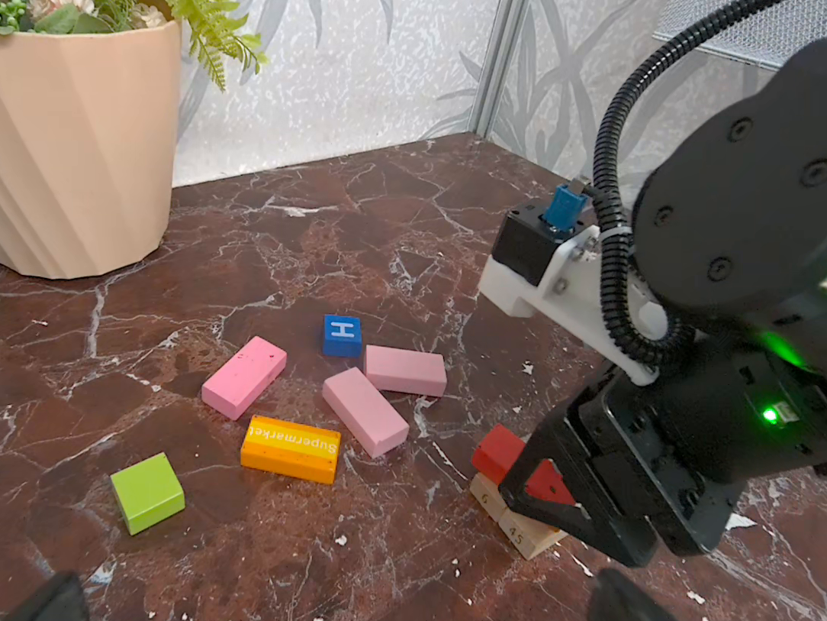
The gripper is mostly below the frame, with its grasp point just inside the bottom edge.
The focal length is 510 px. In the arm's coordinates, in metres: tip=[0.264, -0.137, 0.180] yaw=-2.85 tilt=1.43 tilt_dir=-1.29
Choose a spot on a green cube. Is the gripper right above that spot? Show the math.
Green cube: pixel (149, 491)
Where the gripper would land: below the image
Offset right in the image ~ -0.085 m
Offset up in the image ~ 0.128 m
Image right, in the arm's axes = (cos(yaw), sin(yaw)) = (cos(-2.85), sin(-2.85)) = (-0.958, -0.287)
Image up, in the arm's axes = (-sin(yaw), cos(yaw)) = (0.287, -0.958)
Move = offset right * image right + offset up * image up = -0.085 * (-0.958, -0.287) + 0.128 * (0.287, -0.958) = (0.118, -0.098) m
New position = tip + move = (0.264, -0.137) + (0.118, -0.098) = (0.382, -0.235) m
Length of the move = sqrt(0.118**2 + (-0.098)**2) = 0.153 m
Lined up (within 0.02 m)? 0.153 >= 0.02, so no
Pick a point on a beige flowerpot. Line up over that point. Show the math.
Beige flowerpot: pixel (47, 116)
Where the gripper would land: below the image
Offset right in the image ~ -0.187 m
Offset up in the image ~ 0.295 m
Image right, in the arm's axes = (cos(yaw), sin(yaw)) = (cos(-2.85), sin(-2.85)) = (-0.958, -0.287)
Image up, in the arm's axes = (-sin(yaw), cos(yaw)) = (0.287, -0.958)
Move = offset right * image right + offset up * image up = -0.187 * (-0.958, -0.287) + 0.295 * (0.287, -0.958) = (0.264, -0.229) m
New position = tip + move = (0.264, -0.137) + (0.264, -0.229) = (0.528, -0.366) m
Length of the move = sqrt(0.264**2 + (-0.229)**2) = 0.349 m
Lined up already (within 0.02 m)? 0.349 >= 0.02, so no
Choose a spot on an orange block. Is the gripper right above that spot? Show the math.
Orange block: pixel (297, 450)
Where the gripper would land: below the image
Offset right in the image ~ -0.006 m
Offset up in the image ~ 0.161 m
Image right, in the arm's axes = (cos(yaw), sin(yaw)) = (cos(-2.85), sin(-2.85)) = (-0.958, -0.287)
Image up, in the arm's axes = (-sin(yaw), cos(yaw)) = (0.287, -0.958)
Move = offset right * image right + offset up * image up = -0.006 * (-0.958, -0.287) + 0.161 * (0.287, -0.958) = (0.052, -0.153) m
New position = tip + move = (0.264, -0.137) + (0.052, -0.153) = (0.316, -0.290) m
Length of the move = sqrt(0.052**2 + (-0.153)**2) = 0.162 m
Lined up (within 0.02 m)? 0.162 >= 0.02, so no
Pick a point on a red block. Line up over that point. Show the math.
Red block: pixel (495, 450)
Where the gripper would land: below the image
Offset right in the image ~ 0.115 m
Offset up in the image ~ 0.163 m
Image right, in the arm's axes = (cos(yaw), sin(yaw)) = (cos(-2.85), sin(-2.85)) = (-0.958, -0.287)
Image up, in the arm's axes = (-sin(yaw), cos(yaw)) = (0.287, -0.958)
Move = offset right * image right + offset up * image up = 0.115 * (-0.958, -0.287) + 0.163 * (0.287, -0.958) = (-0.063, -0.189) m
New position = tip + move = (0.264, -0.137) + (-0.063, -0.189) = (0.201, -0.326) m
Length of the move = sqrt((-0.063)**2 + (-0.189)**2) = 0.199 m
Lined up already (within 0.02 m)? 0.199 >= 0.02, so no
